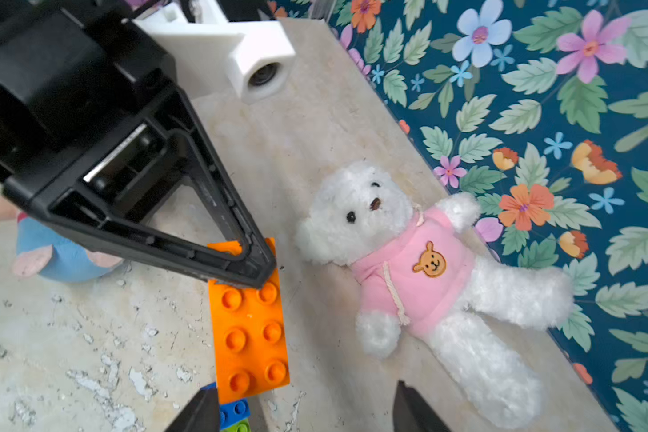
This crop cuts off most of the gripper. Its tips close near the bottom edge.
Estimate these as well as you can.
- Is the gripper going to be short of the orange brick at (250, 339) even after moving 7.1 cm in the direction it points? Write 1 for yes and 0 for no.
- 0
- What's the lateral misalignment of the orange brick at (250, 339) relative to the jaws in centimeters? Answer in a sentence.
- Relative to the jaws, the side-to-side position of the orange brick at (250, 339) is 2.1 cm to the left.
